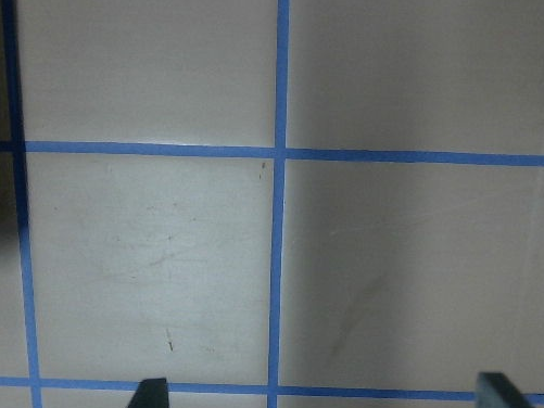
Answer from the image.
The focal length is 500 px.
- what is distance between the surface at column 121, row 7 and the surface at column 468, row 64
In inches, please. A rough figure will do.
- 12 in.
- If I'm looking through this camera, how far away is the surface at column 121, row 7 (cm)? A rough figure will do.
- 43 cm.
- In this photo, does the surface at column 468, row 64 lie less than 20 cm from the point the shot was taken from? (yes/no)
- No.
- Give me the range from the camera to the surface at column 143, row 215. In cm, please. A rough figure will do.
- 47 cm.
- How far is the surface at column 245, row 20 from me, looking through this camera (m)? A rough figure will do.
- 0.43 m.
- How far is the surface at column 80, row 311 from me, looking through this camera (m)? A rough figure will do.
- 0.49 m.
